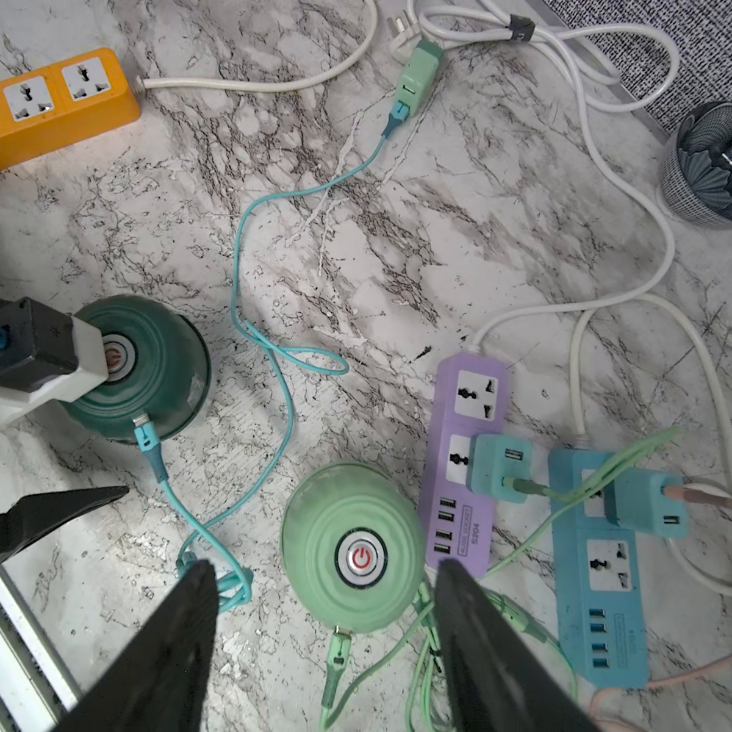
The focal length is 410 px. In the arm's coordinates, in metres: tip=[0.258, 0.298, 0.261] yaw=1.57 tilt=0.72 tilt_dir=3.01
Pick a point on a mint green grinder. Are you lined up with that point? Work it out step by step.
Mint green grinder: at (353, 540)
Where the gripper would land, going straight down: (302, 518)
Error right in the image ≈ 0.028 m
Error up in the image ≈ -0.010 m
Image right, in the arm's axes = (cos(yaw), sin(yaw)) = (cos(1.57), sin(1.57)) = (0.001, 1.000)
Image up, in the arm's axes = (-sin(yaw), cos(yaw)) = (-1.000, 0.001)
Move = error right * image right + error up * image up = 0.028 * (0.001, 1.000) + (-0.010) * (-1.000, 0.001) = (0.010, 0.028) m
Goal = tip + move = (0.258, 0.298) + (0.010, 0.028) = (0.268, 0.326) m
Length of the move = sqrt(0.010^2 + 0.028^2) = 0.030 m
Lined up (within 0.02 m)? 0.030 >= 0.02, so no
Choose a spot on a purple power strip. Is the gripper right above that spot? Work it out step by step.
Purple power strip: at (471, 394)
Where the gripper would land, going straight down: (302, 518)
Error right in the image ≈ 0.143 m
Error up in the image ≈ 0.082 m
Image right, in the arm's axes = (cos(yaw), sin(yaw)) = (cos(1.57), sin(1.57)) = (0.001, 1.000)
Image up, in the arm's axes = (-sin(yaw), cos(yaw)) = (-1.000, 0.001)
Move = error right * image right + error up * image up = 0.143 * (0.001, 1.000) + 0.082 * (-1.000, 0.001) = (-0.082, 0.143) m
Goal = tip + move = (0.258, 0.298) + (-0.082, 0.143) = (0.176, 0.441) m
Length of the move = sqrt((-0.082)^2 + 0.143^2) = 0.165 m
Lined up (within 0.02 m)? 0.165 >= 0.02, so no
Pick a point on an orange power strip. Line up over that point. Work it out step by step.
Orange power strip: at (28, 115)
Where the gripper would land, going straight down: (302, 518)
Error right in the image ≈ -0.240 m
Error up in the image ≈ 0.299 m
Image right, in the arm's axes = (cos(yaw), sin(yaw)) = (cos(1.57), sin(1.57)) = (0.001, 1.000)
Image up, in the arm's axes = (-sin(yaw), cos(yaw)) = (-1.000, 0.001)
Move = error right * image right + error up * image up = -0.240 * (0.001, 1.000) + 0.299 * (-1.000, 0.001) = (-0.299, -0.240) m
Goal = tip + move = (0.258, 0.298) + (-0.299, -0.240) = (-0.041, 0.058) m
Length of the move = sqrt((-0.299)^2 + (-0.240)^2) = 0.383 m
Lined up already (within 0.02 m)? 0.383 >= 0.02, so no
